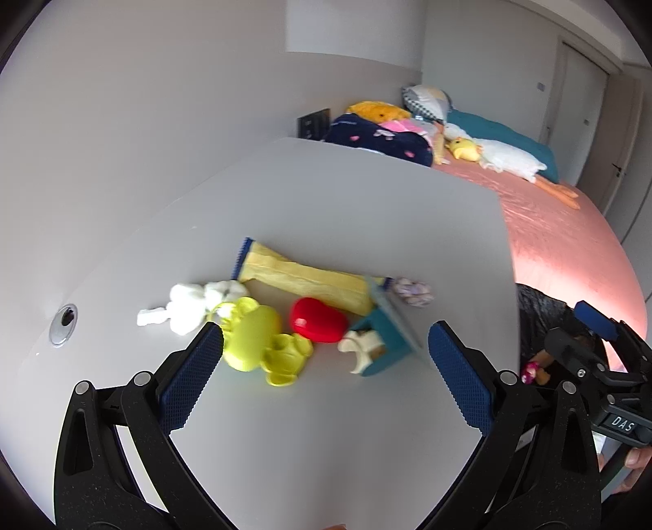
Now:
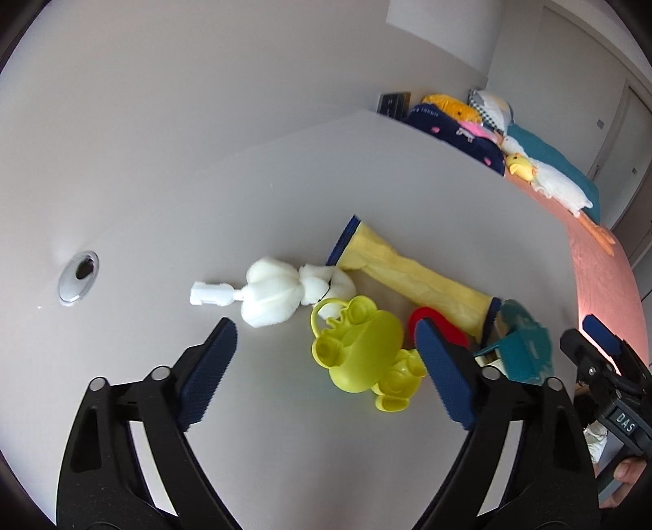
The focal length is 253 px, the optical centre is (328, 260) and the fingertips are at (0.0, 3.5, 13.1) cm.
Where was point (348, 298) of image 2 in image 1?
[236, 300]
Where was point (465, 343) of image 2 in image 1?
[348, 321]
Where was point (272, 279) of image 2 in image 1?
[184, 297]
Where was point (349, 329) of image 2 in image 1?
[238, 323]
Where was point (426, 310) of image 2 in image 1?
[306, 299]
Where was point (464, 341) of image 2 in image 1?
[346, 320]
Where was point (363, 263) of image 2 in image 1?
[253, 273]
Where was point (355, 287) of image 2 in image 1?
[248, 293]
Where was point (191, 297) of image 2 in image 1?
[138, 320]
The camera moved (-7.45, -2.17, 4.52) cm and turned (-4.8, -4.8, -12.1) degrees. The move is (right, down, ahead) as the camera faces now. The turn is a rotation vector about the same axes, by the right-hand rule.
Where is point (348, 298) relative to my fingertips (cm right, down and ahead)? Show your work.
Same point in image 1: (236, 300)
Lens distortion: small
Corrected for the turn = (236, 300) rotated by (4.8, 4.8, 12.1) degrees = (256, 261)
Parallax in x = 256 - 348 = -92 px
Pixels from centre = 256 - 328 = -72 px
Depth = (focal length * move right - pixels from centre * move ahead) / parallax = (253 * (-7.45) - (-72) * 4.52) / (-92) = (-1884.85 - (-325.44)) / (-92) = -1559.41 / (-92) = 17.0 cm
Right of the camera = (x - centre x) * depth / focal length = (348 - 328) * 17.0 / 253 = 1.3 cm
Down from the camera = (y - centre y) * depth / focal length = (298 - 260) * 17.0 / 253 = 2.6 cm
From the fingertips = (right, down, depth) - fingertips = (1.3, 2.6, 17.0) - (0.0, 3.5, 13.1) = (1.3, -0.9, 3.9) cm
Between the fingers? no
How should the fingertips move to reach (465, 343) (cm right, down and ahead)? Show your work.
Same point in image 1: (348, 321)
Lens distortion: too large to triangulate
Depth by eye: about 14.8 cm
Right of the camera: about 9.4 cm
Down from the camera: about 5.6 cm
From the fingertips = (right, down, depth) - fingertips = (9.4, 5.6, 14.8) - (0.0, 3.5, 13.1) = (9.4, 2.1, 1.7) cm
Between the fingers? no
